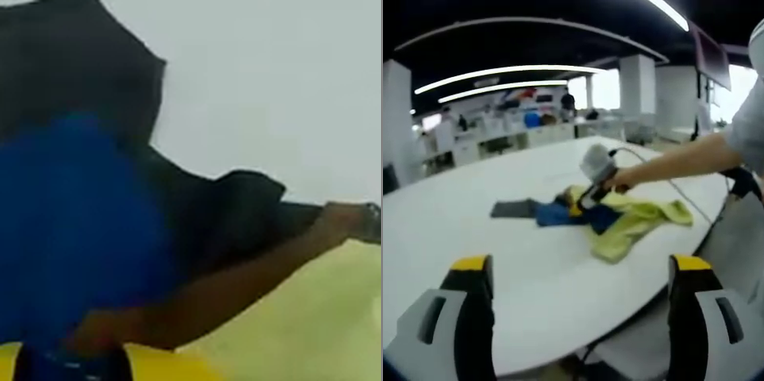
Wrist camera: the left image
Prompt: Would you say the blue cloth at (34, 235) or the spot at (10, 362) is farther from the camera?
A: the spot at (10, 362) B: the blue cloth at (34, 235)
Response: B

Prompt: Please determine how far apart the spot at (139, 352) and the blue cloth at (34, 235) are.
A: 4.0 centimetres B: 6.7 centimetres
Response: B

Prompt: Between the spot at (223, 73) and the spot at (139, 352), which is further from where the shot was taken?
A: the spot at (223, 73) B: the spot at (139, 352)
Response: A

Prompt: Distance of the spot at (159, 127) from the lens?
A: 6.3 centimetres B: 20.6 centimetres C: 11.4 centimetres
Response: B

Prompt: Which lies at a shorter distance from the camera: the spot at (93, 116) or the spot at (220, 235)?
A: the spot at (220, 235) B: the spot at (93, 116)
Response: A

Prompt: Quick one: depth of the spot at (270, 332)?
A: 12.1 centimetres B: 20.0 centimetres C: 7.3 centimetres D: 4.4 centimetres
Response: A

Prompt: How much is the distance from the spot at (270, 332) to the spot at (10, 362)?
A: 7.5 centimetres B: 11.1 centimetres
Response: A

Prompt: The spot at (159, 127) is how far from the spot at (93, 116)?
A: 11.0 centimetres B: 6.1 centimetres C: 3.4 centimetres D: 19.8 centimetres
Response: C

